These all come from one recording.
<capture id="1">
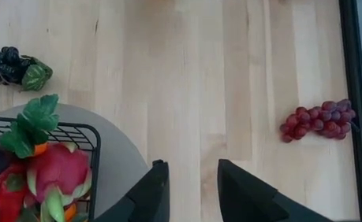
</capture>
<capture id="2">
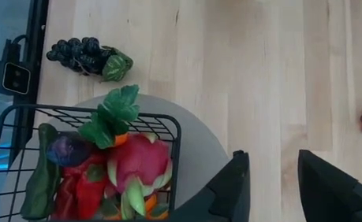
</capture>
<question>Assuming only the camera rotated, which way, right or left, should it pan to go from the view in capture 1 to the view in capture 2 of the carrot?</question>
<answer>Left</answer>
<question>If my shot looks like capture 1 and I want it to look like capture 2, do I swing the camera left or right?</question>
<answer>Left</answer>
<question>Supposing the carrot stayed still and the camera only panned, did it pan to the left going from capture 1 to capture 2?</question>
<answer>Yes</answer>
